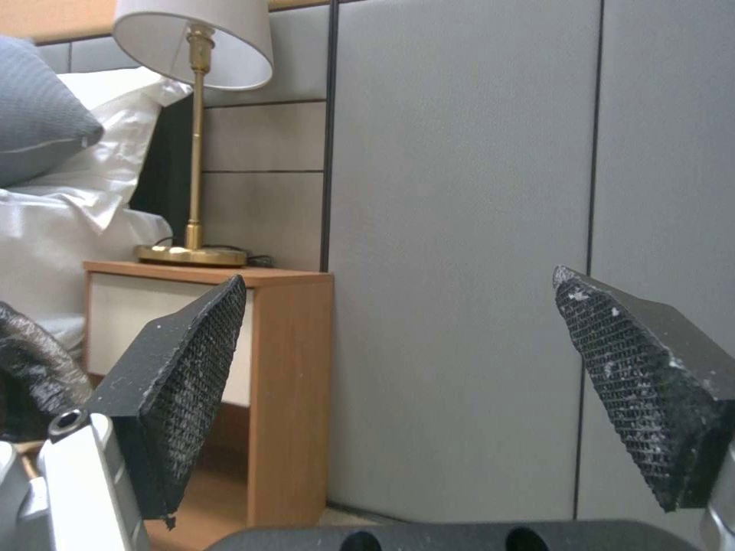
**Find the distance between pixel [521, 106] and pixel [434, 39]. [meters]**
They're about 0.20 meters apart.

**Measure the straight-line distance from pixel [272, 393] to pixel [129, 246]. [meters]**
I get 0.43 meters.

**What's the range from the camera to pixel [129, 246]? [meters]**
Close to 0.80 meters.

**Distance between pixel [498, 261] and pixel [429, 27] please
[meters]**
My estimate is 0.39 meters.

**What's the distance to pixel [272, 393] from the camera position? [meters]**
0.64 meters.

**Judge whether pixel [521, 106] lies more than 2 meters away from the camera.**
No

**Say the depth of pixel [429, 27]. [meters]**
Estimated at 0.75 meters.

